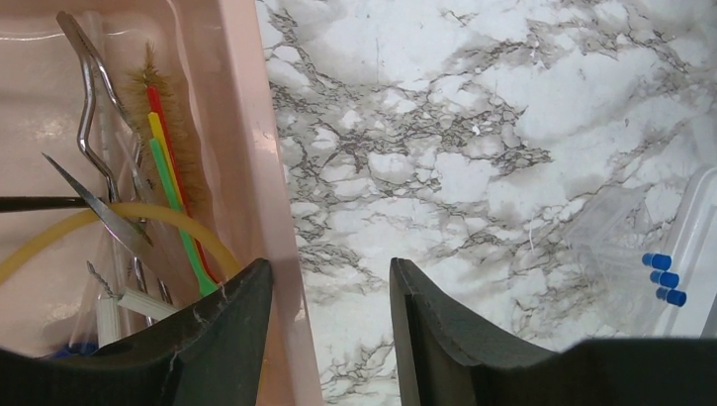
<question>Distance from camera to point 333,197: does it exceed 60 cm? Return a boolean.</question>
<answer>False</answer>
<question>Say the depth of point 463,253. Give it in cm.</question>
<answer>36.5 cm</answer>
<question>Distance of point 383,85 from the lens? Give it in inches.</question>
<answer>12.5 in</answer>
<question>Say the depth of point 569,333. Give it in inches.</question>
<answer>17.0 in</answer>
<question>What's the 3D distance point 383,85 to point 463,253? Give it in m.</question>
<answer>0.156 m</answer>
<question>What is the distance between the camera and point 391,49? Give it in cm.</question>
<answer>31.6 cm</answer>
